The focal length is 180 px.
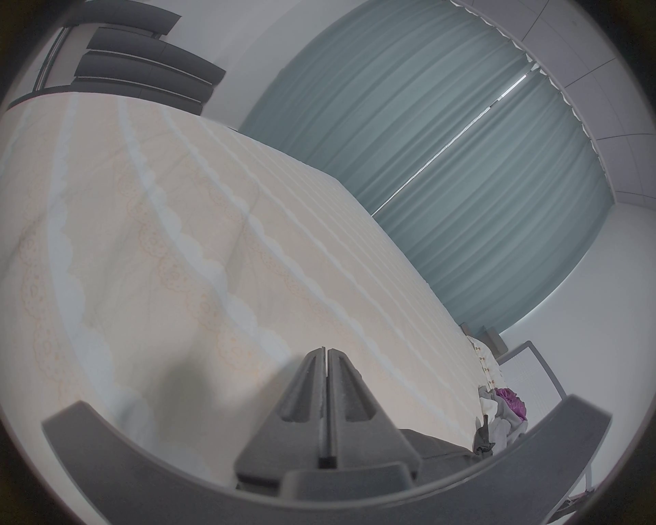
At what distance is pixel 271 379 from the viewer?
0.084m

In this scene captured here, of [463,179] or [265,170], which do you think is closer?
[265,170]

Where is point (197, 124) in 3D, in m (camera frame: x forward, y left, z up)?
(0.216, 0.229, 0.243)

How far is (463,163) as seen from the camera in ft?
3.315

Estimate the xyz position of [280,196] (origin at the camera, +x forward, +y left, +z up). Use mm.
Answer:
(260, 73, 102)

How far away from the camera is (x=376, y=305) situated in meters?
0.248

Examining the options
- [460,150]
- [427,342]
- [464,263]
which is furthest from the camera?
[464,263]

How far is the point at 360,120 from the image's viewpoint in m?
1.165

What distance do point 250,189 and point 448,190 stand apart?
1.420m

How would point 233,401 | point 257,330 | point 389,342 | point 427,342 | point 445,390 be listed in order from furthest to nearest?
point 427,342 → point 445,390 → point 389,342 → point 257,330 → point 233,401

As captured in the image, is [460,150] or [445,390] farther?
[460,150]

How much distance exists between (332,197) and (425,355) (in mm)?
511

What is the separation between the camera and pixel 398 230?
1316 millimetres

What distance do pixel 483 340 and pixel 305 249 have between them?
198.3cm

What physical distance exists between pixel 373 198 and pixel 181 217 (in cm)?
137.0

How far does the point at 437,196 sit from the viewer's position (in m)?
1.152

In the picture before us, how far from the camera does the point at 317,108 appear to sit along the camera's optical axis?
1.236 metres

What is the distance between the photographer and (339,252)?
0.913 ft

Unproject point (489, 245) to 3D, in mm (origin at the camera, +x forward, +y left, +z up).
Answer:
(1107, -1285, 141)

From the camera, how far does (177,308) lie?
0.072 m

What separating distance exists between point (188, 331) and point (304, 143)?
1.692 m

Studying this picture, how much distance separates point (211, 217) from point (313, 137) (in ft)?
5.191
